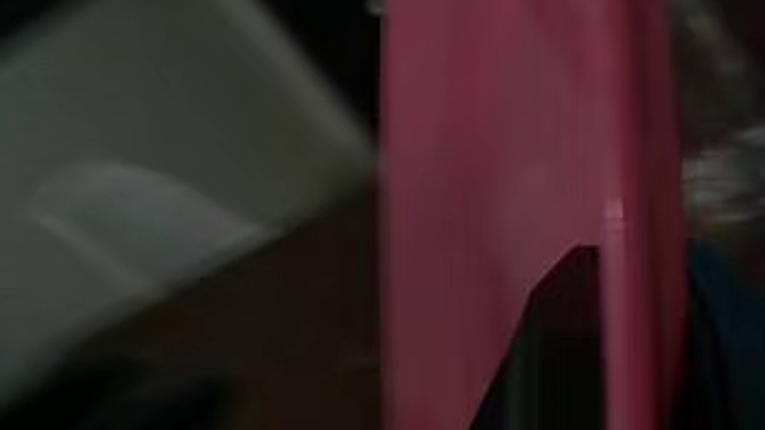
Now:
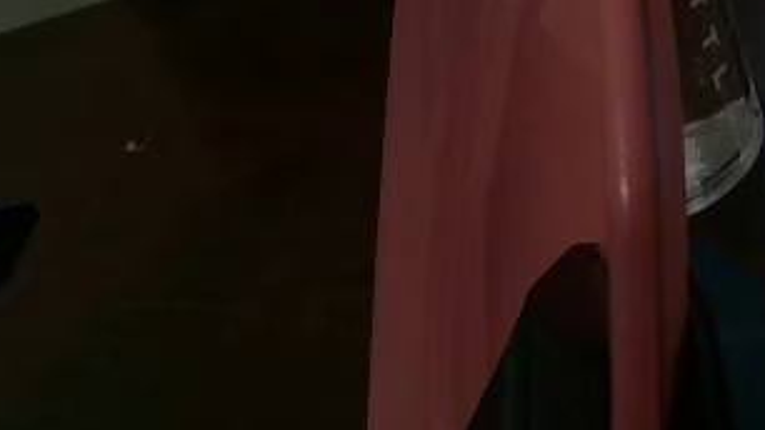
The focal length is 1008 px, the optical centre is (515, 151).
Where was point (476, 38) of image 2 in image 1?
hidden
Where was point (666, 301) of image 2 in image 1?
on the gripper
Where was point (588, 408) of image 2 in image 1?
on the gripper
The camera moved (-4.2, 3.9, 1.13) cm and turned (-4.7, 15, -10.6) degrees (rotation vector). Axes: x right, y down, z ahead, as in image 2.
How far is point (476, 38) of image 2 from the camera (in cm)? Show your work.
Match in image 1: hidden, so can't triangulate
Depth by eye ≈ 17.3 cm
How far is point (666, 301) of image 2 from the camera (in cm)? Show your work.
Match in image 1: it moves with the camera, so can't triangulate
Depth by eye ≈ 7.7 cm
